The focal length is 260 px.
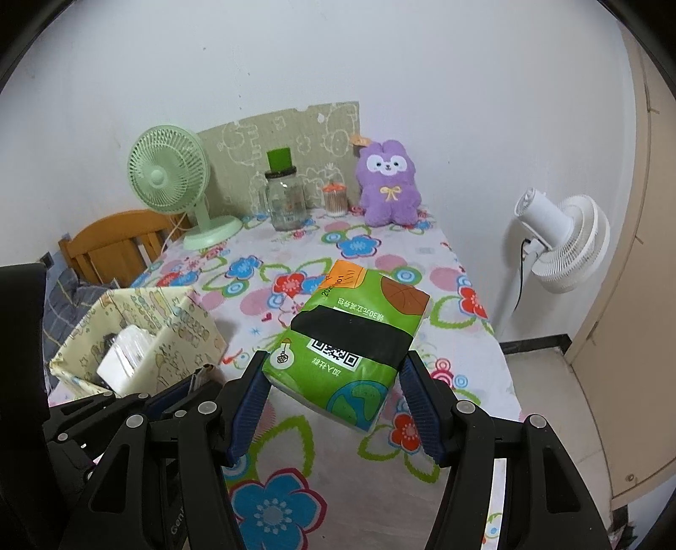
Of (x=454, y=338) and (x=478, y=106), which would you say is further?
(x=478, y=106)

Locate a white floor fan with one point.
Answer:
[558, 241]

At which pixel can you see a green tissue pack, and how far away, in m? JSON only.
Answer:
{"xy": [359, 334], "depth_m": 0.109}

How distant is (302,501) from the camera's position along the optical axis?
160 mm

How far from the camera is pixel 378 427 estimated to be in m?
0.211

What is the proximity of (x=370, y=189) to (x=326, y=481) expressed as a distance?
0.523m

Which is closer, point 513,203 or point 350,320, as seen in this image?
point 350,320

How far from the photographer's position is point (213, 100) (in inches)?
19.77

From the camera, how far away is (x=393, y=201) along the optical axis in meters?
0.516

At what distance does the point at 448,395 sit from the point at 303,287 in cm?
33.1

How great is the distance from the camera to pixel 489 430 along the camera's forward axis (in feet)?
0.198

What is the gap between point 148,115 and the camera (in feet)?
1.648

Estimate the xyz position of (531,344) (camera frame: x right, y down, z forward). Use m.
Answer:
(0.946, 0.264, 0.980)

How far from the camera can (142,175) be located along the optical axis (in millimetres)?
411

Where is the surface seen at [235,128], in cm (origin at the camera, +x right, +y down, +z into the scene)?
(-26.6, -42.8, 55.9)

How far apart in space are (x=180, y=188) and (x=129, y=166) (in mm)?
167

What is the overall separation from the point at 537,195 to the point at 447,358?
49.9 cm

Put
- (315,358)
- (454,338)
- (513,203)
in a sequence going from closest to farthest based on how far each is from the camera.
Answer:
(315,358)
(454,338)
(513,203)

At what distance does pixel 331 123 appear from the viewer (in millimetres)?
548
